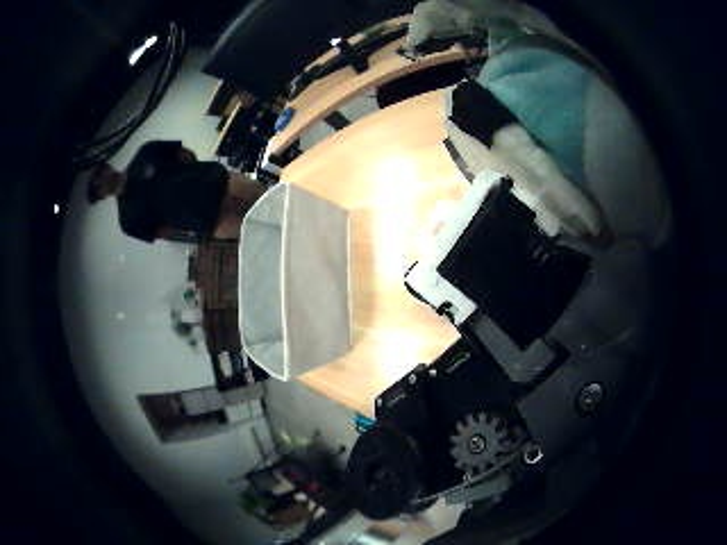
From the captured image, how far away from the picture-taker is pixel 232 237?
36.24 inches

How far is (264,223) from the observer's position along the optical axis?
1.376 ft

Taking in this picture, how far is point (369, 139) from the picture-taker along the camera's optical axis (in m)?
0.362

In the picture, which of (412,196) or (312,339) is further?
(412,196)

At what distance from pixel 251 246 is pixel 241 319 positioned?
7.30 inches

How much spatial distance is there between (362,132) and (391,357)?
0.537m

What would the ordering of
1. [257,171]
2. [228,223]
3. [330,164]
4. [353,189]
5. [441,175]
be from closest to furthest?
[441,175]
[353,189]
[330,164]
[228,223]
[257,171]

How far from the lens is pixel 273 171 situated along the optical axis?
5.771 ft

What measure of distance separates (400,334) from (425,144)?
0.372 m

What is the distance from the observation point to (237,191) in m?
0.773

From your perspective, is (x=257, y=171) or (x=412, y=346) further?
(x=257, y=171)

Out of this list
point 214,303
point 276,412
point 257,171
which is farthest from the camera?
point 276,412

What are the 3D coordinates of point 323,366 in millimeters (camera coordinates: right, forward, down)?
(-97, 402, 257)

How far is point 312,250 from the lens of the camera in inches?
11.20

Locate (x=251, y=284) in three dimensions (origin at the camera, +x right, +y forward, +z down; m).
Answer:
(-0.278, 0.386, 0.043)

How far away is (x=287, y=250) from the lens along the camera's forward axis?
0.244 metres

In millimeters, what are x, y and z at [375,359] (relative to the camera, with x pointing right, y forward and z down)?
(30, 319, 185)

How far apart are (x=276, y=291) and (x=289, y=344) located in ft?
0.813

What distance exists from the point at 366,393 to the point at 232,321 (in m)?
2.230

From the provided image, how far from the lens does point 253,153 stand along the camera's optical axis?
6.431 feet

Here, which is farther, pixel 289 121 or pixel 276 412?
pixel 276 412

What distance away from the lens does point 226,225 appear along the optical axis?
2.654 feet

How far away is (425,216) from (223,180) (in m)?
1.012
